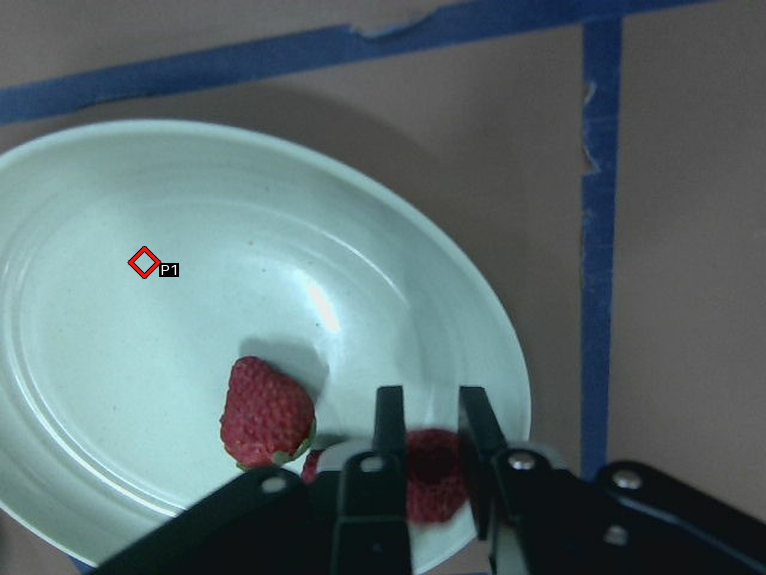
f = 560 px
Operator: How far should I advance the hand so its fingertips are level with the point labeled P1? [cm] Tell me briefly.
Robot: 2.5 cm or so.
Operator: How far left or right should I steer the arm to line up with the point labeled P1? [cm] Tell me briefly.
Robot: I'd say 9.1 cm left.
